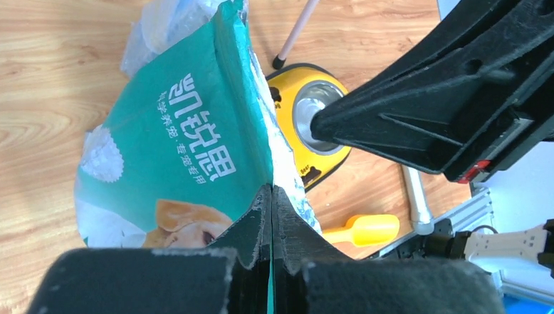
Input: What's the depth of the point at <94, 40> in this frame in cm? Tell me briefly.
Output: 41.7 cm from the camera.
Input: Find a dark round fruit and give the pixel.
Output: No dark round fruit in view, so I can't say.
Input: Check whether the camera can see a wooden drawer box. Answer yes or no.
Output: No
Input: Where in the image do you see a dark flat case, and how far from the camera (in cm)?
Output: I can't tell, because I don't see any dark flat case.
